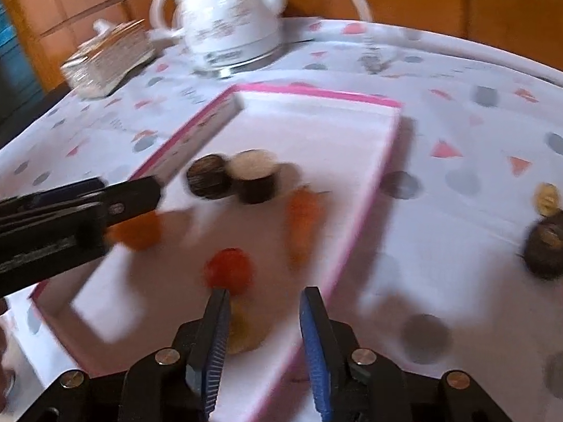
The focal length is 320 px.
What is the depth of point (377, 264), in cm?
19.2
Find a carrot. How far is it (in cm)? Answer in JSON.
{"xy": [304, 225], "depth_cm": 20.7}
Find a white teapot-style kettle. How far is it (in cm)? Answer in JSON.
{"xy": [235, 15], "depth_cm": 37.6}
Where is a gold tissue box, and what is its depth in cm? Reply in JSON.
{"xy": [111, 59], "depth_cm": 51.5}
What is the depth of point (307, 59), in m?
0.424
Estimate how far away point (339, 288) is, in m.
0.186
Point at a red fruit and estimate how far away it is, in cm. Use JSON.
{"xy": [229, 269], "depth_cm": 18.2}
